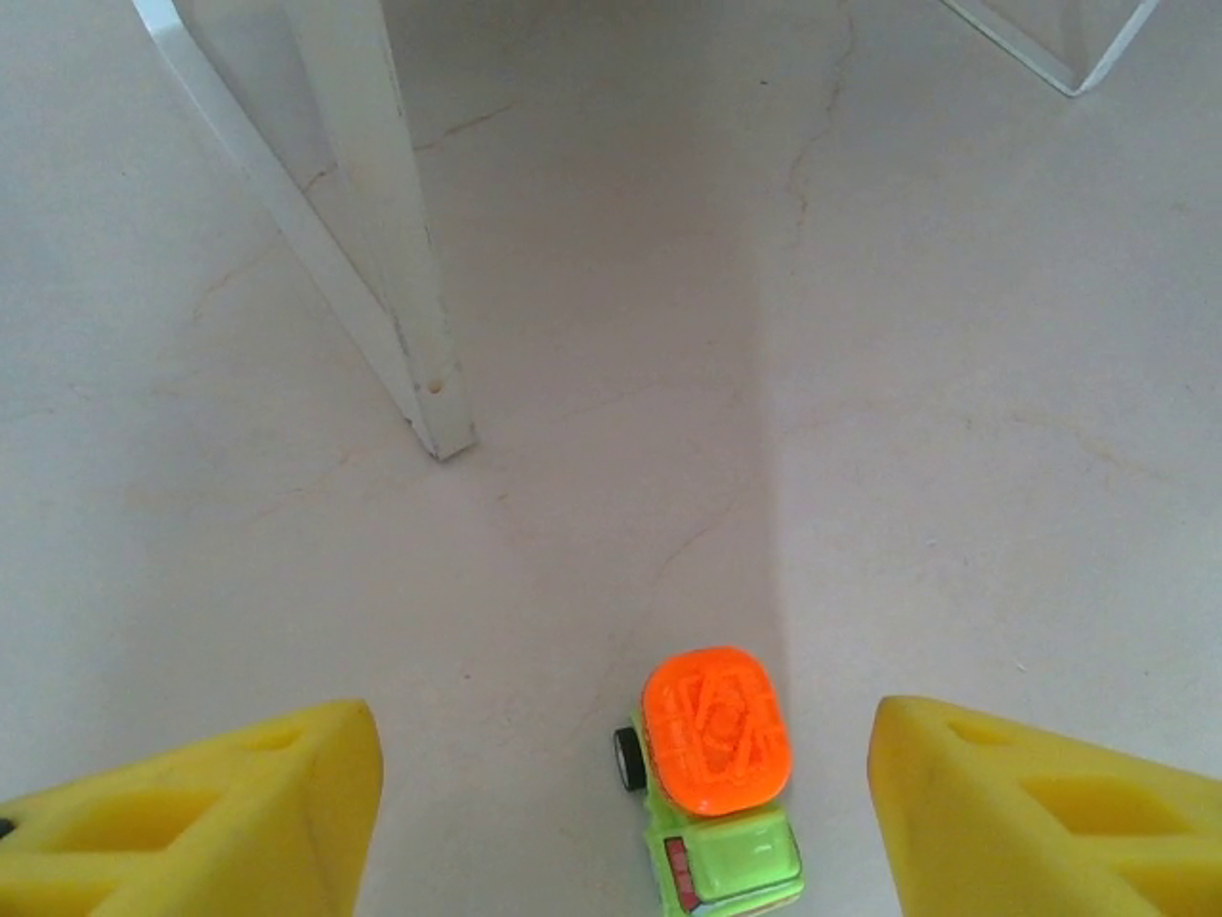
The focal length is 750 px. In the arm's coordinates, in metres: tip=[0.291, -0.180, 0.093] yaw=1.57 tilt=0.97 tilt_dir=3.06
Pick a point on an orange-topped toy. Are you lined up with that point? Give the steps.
Orange-topped toy: at (715, 736)
Where the gripper would land if lowered vertically: (587, 800)
Gap right in the image ≈ 0.021 m
Gap up in the image ≈ 0.007 m
Image right, in the arm's axes = (cos(yaw), sin(yaw)) = (cos(1.57), sin(1.57)) = (0.001, 1.000)
Image up, in the arm's axes = (-sin(yaw), cos(yaw)) = (-1.000, 0.001)
Move = gap right × image right + gap up × image up = 0.021 × (0.001, 1.000) + 0.007 × (-1.000, 0.001) = (-0.007, 0.021) m
New position = tip + move = (0.291, -0.180) + (-0.007, 0.021) = (0.284, -0.159) m
Distance to move = √((-0.007)² + 0.021²) = 0.022 m
Lined up (within 0.02 m)? 0.022 ≥ 0.02, so no
